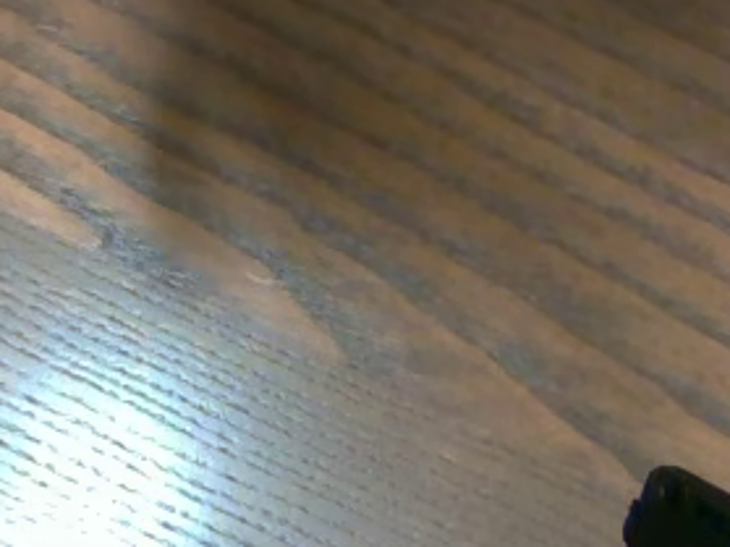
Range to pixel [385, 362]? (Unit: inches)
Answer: Roughly 7.8 in
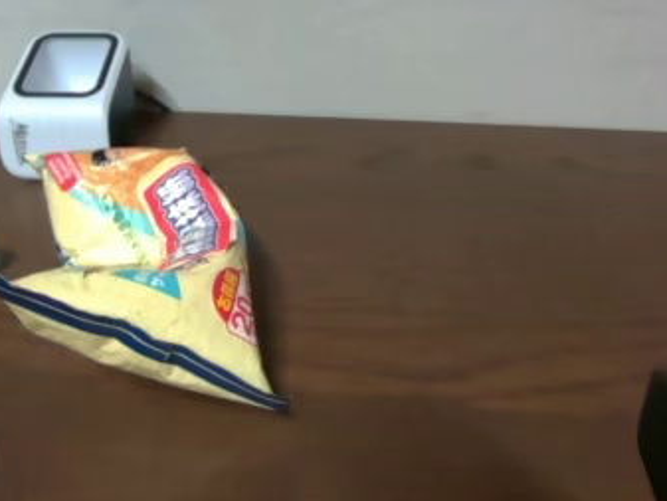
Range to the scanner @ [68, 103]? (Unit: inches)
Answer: Roughly 18.3 in
